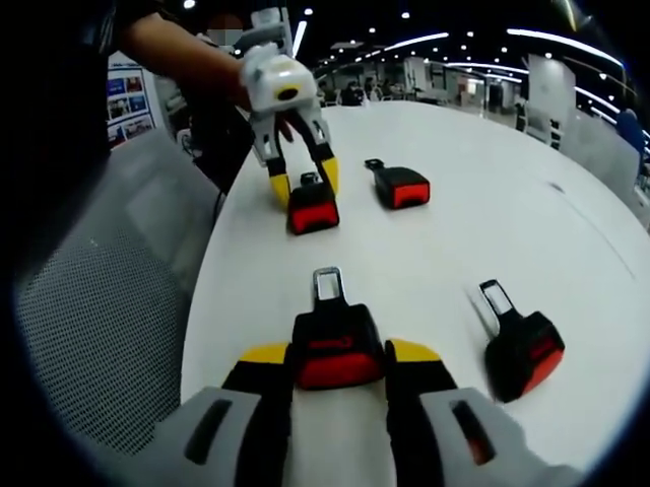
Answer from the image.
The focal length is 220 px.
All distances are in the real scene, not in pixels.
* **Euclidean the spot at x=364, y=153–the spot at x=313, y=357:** 0.379 metres
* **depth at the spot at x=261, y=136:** 0.224 metres
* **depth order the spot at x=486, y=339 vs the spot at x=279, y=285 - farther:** the spot at x=279, y=285
